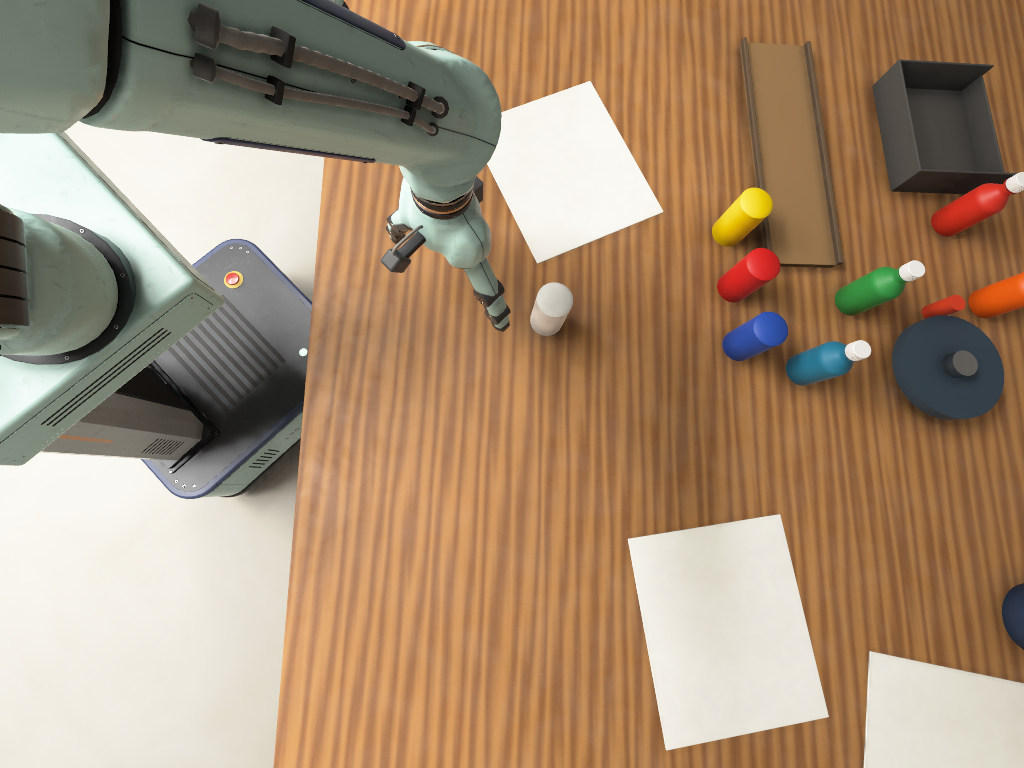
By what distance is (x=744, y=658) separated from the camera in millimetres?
682

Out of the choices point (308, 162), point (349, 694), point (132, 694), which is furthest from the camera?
point (308, 162)

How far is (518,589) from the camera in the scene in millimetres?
683

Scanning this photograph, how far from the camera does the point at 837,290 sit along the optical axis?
81.0cm

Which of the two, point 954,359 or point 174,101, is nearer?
point 174,101

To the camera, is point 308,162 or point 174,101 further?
point 308,162

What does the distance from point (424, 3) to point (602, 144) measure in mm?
420

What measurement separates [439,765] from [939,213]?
1176 millimetres

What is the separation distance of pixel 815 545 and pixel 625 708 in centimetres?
36.9

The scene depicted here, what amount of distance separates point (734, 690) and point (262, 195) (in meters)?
1.779

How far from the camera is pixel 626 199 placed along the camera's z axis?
0.814 meters

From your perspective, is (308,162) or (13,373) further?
(308,162)

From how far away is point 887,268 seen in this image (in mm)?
722

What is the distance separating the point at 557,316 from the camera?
672 millimetres

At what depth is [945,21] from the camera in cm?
94.2

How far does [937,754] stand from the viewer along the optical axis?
674 mm

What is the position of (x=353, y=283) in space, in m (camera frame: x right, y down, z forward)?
(-0.250, -0.159, 0.755)

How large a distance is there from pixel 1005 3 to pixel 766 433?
105.0cm

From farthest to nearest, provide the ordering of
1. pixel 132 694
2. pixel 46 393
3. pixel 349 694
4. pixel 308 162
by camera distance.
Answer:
pixel 308 162
pixel 132 694
pixel 349 694
pixel 46 393

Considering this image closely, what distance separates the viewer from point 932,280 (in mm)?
826

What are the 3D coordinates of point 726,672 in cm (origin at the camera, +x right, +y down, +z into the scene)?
(30.3, 40.8, 67.6)

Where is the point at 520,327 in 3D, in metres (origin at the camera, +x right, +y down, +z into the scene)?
(0.013, -0.090, 0.760)

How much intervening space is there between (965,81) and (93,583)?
90.87 inches
